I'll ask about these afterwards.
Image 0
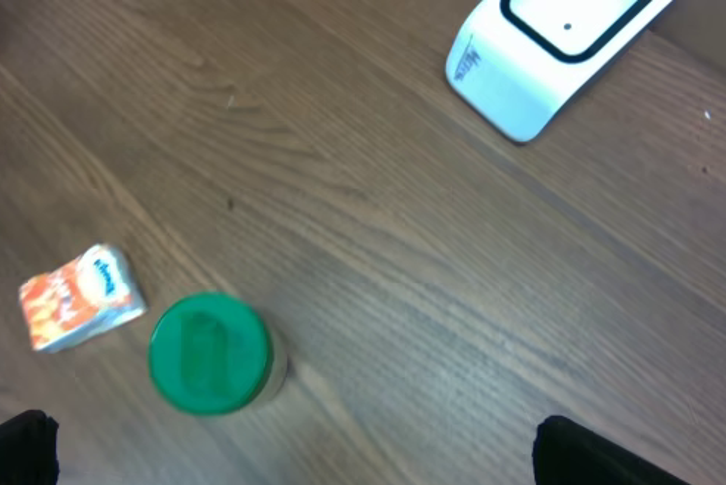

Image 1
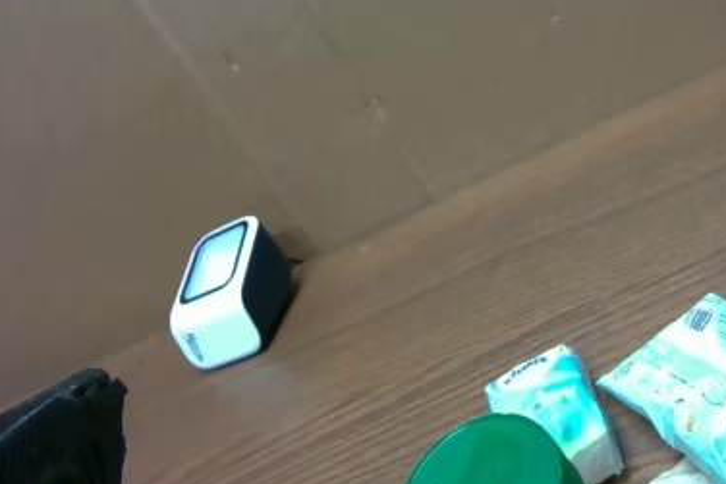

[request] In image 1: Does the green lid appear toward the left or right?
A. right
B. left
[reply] A
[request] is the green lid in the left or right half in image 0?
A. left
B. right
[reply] A
